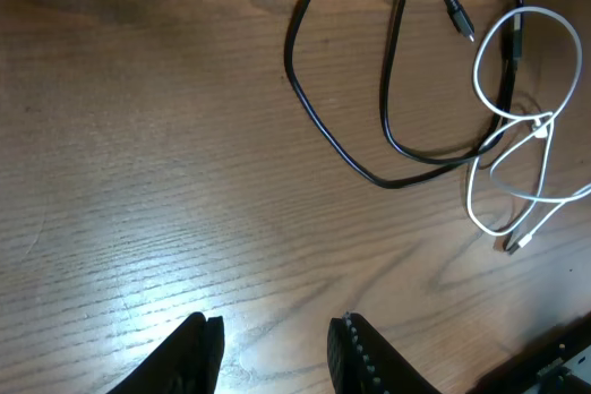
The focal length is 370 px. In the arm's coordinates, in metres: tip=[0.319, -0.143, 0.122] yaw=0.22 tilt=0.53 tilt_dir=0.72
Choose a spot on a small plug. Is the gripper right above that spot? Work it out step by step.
Small plug: pixel (460, 17)
Spot straight below the gripper: (170, 218)
Error right in the image ≈ 0.209 m
Error up in the image ≈ 0.132 m
Image right, in the arm's axes = (cos(yaw), sin(yaw)) = (cos(0.22), sin(0.22)) = (0.976, 0.218)
Image up, in the arm's axes = (-sin(yaw), cos(yaw)) = (-0.218, 0.976)
Move = error right × image right + error up × image up = 0.209 × (0.976, 0.218) + 0.132 × (-0.218, 0.976) = (0.175, 0.174) m
Target = tip + move = (0.319, -0.143) + (0.175, 0.174) = (0.494, 0.031) m
Length of the move = √(0.175² + 0.174²) = 0.247 m
Lined up (within 0.02 m)? 0.247 ≥ 0.02, so no
